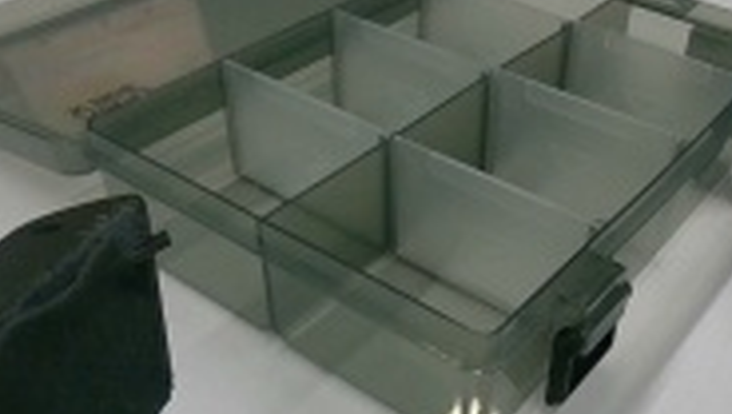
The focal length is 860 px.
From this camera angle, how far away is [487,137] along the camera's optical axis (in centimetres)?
27.0

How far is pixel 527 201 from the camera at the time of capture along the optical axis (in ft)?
0.689

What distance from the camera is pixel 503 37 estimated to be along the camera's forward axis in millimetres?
310

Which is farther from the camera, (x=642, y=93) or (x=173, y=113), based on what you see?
(x=642, y=93)

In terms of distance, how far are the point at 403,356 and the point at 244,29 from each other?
217mm

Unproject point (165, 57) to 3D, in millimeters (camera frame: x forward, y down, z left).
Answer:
(352, -57, 76)

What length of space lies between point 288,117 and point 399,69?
47 millimetres

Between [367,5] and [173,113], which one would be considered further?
[367,5]

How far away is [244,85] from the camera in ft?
0.856

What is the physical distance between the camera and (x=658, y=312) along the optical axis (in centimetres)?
23.4

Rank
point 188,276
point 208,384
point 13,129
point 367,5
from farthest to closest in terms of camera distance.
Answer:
point 367,5
point 13,129
point 188,276
point 208,384

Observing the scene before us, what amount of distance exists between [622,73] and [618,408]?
0.411ft

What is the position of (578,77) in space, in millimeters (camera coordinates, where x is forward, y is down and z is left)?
(296, -45, -75)

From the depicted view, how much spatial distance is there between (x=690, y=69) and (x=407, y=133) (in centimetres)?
10.1

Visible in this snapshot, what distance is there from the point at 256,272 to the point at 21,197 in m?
0.101

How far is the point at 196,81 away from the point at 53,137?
0.048 metres

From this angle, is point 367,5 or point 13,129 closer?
point 13,129

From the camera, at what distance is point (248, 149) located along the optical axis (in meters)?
0.273

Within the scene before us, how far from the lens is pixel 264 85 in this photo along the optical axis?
25.5 centimetres

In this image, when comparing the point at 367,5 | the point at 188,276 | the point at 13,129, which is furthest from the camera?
the point at 367,5

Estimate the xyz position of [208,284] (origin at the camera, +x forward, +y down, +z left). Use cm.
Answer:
(23.6, 2.1, 4.1)

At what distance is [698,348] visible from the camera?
22.2 cm

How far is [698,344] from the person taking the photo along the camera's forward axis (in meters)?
0.224
